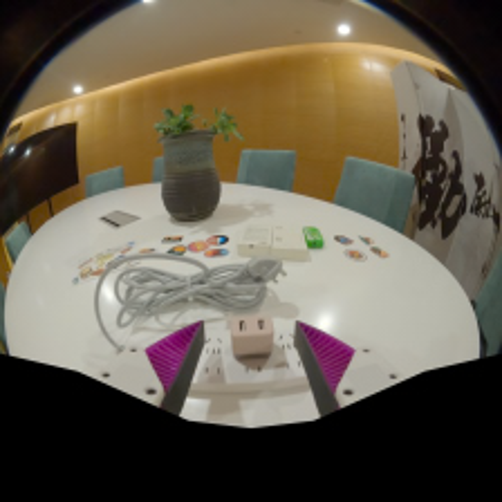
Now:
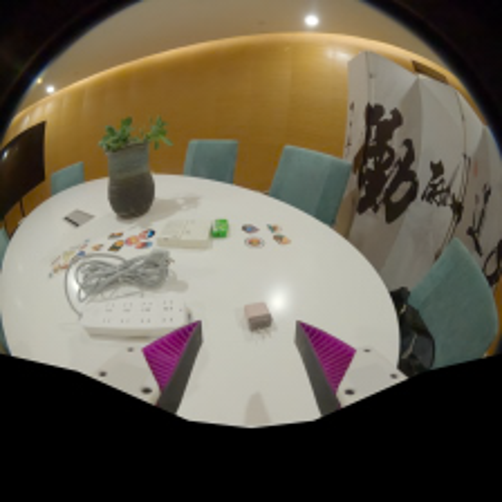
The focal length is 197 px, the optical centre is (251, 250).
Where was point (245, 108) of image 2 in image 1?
[292, 121]
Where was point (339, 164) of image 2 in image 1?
[404, 176]
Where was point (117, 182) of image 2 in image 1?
[177, 175]
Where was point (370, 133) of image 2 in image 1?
[426, 144]
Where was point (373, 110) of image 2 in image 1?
[425, 122]
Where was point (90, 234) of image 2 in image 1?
[136, 236]
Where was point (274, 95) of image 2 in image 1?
[320, 107]
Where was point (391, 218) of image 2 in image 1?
[445, 233]
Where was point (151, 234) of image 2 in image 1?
[223, 240]
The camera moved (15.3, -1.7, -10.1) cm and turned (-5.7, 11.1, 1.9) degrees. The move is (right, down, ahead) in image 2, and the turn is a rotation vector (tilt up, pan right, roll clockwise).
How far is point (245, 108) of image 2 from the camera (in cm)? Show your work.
Same point in image 1: (292, 121)
Lens distortion: too large to triangulate
Depth by eye: about 210.6 cm
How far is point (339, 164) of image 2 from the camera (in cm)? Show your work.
Same point in image 1: (404, 176)
Lens distortion: too large to triangulate
Depth by eye: about 92.3 cm
